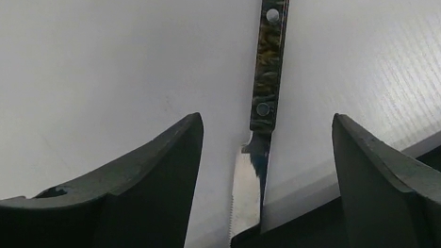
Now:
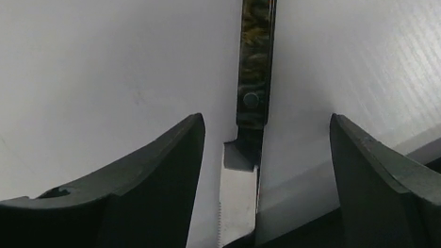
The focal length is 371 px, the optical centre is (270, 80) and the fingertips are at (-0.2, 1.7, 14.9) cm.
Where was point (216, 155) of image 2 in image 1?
[230, 155]
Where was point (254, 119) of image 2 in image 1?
[264, 125]
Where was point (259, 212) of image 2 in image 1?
[265, 205]
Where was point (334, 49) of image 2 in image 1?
[330, 70]
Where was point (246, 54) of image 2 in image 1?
[260, 71]
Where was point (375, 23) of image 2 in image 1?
[363, 50]
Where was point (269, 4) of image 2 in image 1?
[280, 32]
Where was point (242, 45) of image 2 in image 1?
[257, 63]
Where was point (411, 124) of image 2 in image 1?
[391, 132]
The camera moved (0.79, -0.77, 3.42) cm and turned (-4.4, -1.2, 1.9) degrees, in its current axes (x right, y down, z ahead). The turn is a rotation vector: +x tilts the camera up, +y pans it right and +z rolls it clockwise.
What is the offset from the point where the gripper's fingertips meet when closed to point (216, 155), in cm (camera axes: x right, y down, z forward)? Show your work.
In image 1: (230, 155)
Lens distortion: small
With the camera's turn undone = (230, 155) rotated by (4.4, 1.2, -1.9) degrees = (240, 127)
Shift in y = 127 - 155 = -28 px
Pixels from centre = 127 - 80 = 47 px
Depth = (focal length * move down - pixels from centre * move ahead) / shift = (371 * (-0.77) - 47 * 3.42) / (-28) = (-285.67 - 160.74) / (-28) = -446.41 / (-28) = 15.9 cm
Right of the camera = (x - centre x) * depth / focal length = (216 - 270) * 15.9 / 371 = -2.3 cm
Down from the camera = (y - centre y) * depth / focal length = (155 - 80) * 15.9 / 371 = 3.2 cm
From the fingertips = (right, down, depth) - fingertips = (-2.3, 3.2, 15.9) - (-0.2, 1.7, 14.9) = (-2.1, 1.5, 1.0) cm
Between the fingers? maybe
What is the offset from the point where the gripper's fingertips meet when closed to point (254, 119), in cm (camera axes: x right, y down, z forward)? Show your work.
In image 1: (264, 125)
Lens distortion: small
With the camera's turn undone = (264, 125) rotated by (4.4, 1.2, -1.9) degrees = (273, 96)
Shift in y = 96 - 119 = -23 px
Pixels from centre = 96 - 80 = 16 px
Depth = (focal length * move down - pixels from centre * move ahead) / shift = (371 * (-0.77) - 16 * 3.42) / (-23) = (-285.67 - 54.72) / (-23) = -340.39 / (-23) = 14.8 cm
Right of the camera = (x - centre x) * depth / focal length = (254 - 270) * 14.8 / 371 = -0.6 cm
Down from the camera = (y - centre y) * depth / focal length = (119 - 80) * 14.8 / 371 = 1.6 cm
From the fingertips = (right, down, depth) - fingertips = (-0.6, 1.6, 14.8) - (-0.2, 1.7, 14.9) = (-0.4, -0.1, -0.1) cm
Between the fingers? yes
